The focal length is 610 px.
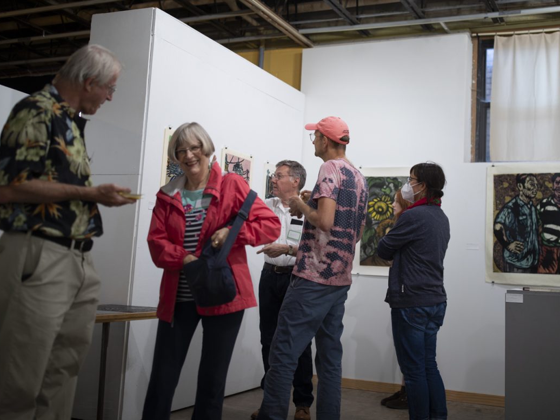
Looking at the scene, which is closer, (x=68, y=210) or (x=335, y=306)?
(x=68, y=210)

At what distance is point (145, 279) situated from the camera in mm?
4055

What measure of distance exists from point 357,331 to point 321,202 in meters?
3.08

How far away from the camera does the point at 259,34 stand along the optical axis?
6591 millimetres

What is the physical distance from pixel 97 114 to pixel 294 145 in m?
2.42

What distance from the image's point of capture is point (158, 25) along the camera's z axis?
13.4ft

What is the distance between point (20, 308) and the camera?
1.95 m

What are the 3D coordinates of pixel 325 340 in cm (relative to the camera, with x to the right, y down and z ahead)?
(23, 66, 308)

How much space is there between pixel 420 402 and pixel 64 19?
5.50 meters

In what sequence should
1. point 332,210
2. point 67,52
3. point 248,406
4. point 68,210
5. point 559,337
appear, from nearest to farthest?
point 68,210, point 332,210, point 559,337, point 248,406, point 67,52

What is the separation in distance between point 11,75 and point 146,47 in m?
5.01

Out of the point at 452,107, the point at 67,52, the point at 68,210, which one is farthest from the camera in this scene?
the point at 67,52

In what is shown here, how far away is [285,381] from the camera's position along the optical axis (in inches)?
113

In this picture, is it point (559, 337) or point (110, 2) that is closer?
point (559, 337)

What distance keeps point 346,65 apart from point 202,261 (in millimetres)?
4261

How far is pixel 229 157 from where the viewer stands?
4.96 m

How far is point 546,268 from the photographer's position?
17.1 feet

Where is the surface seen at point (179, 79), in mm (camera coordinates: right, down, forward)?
(-707, -918, 4330)

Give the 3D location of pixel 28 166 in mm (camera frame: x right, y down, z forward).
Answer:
(-807, -139, 1984)

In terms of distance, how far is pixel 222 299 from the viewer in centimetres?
236

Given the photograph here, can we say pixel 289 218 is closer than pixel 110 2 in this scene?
Yes

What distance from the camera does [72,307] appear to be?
7.04ft

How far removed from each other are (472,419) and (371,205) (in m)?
2.14
